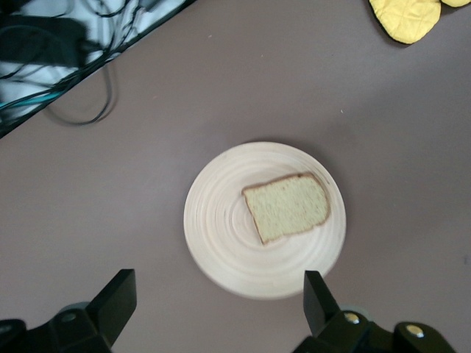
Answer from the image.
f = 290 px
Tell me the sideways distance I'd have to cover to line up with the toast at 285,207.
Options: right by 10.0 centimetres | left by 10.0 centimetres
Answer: right by 10.0 centimetres
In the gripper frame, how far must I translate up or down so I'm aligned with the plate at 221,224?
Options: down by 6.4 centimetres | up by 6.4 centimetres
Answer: down by 6.4 centimetres
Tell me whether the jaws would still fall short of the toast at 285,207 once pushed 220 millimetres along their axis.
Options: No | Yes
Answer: Yes
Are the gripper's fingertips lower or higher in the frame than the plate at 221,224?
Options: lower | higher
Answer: lower
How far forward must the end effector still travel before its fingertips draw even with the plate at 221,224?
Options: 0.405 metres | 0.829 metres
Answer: 0.405 metres
